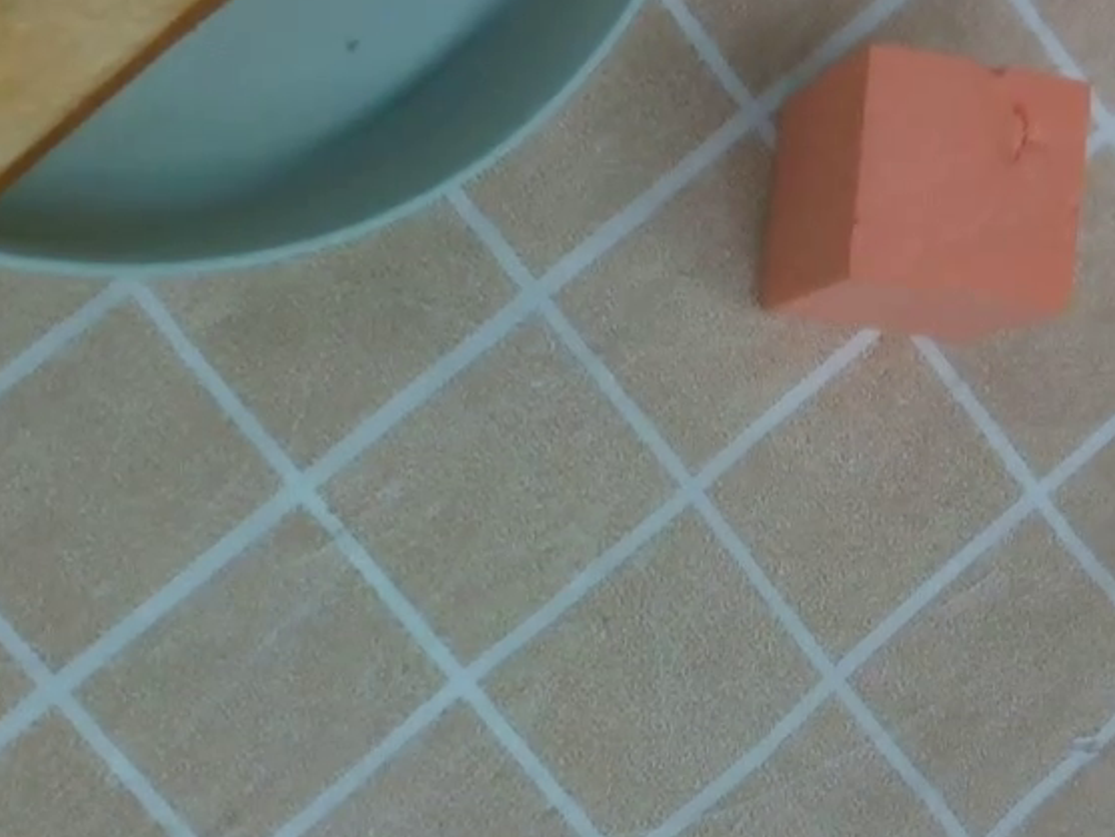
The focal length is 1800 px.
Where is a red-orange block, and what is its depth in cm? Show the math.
Pixel: (933, 145)
Edges: (775, 176), (1079, 212)
Apparent span = sqrt((1079 - 775)**2 + (212 - 176)**2) = 306 px
Real span ~ 4.7 cm
Depth = focal length * real span / apparent span = 1800 * 4.7 / 306 = 27.6 cm
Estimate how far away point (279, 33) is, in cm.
27.8
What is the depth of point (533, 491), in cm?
28.7
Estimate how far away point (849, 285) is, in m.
0.269
